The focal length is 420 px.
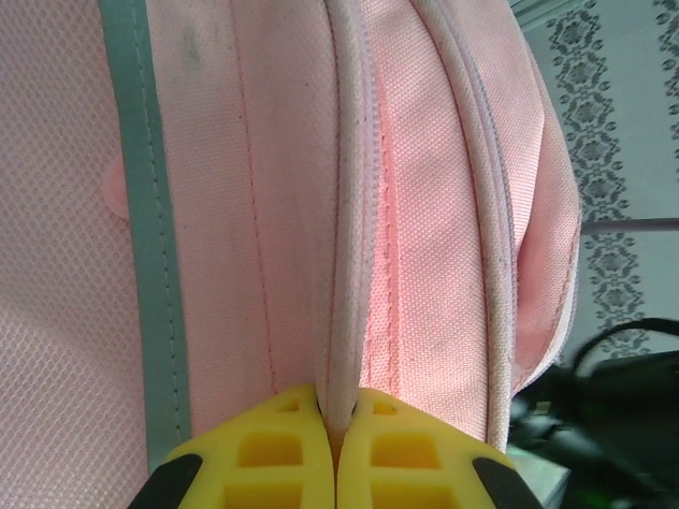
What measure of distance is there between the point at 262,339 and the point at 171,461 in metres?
0.033

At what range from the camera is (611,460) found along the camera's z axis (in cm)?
21.0

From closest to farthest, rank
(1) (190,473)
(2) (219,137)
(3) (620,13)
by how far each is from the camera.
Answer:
(1) (190,473) < (2) (219,137) < (3) (620,13)

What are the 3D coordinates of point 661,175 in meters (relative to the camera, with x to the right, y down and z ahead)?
(0.460, -0.113, 0.605)

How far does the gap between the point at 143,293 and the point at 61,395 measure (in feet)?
0.095

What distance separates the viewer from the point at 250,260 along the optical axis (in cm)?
9.0

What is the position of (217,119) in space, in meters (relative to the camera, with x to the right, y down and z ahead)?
(-0.025, -0.028, 0.088)

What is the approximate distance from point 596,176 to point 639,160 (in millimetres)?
60

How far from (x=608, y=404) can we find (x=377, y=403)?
0.584ft

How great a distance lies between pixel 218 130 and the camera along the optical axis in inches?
3.46

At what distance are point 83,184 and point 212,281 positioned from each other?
34 millimetres

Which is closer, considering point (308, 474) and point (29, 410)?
point (308, 474)

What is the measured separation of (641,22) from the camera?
582 mm

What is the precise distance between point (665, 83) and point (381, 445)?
719 mm

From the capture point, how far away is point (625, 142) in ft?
2.055

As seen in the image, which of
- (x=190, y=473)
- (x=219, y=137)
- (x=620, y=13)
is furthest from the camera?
(x=620, y=13)

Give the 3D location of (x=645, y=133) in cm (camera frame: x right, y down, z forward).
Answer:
(43.8, -17.3, 60.7)

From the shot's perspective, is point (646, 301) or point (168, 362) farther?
point (646, 301)

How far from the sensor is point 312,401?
0.084 metres

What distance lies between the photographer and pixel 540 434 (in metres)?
0.228

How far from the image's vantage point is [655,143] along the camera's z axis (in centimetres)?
60.1

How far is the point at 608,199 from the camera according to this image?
2.162ft
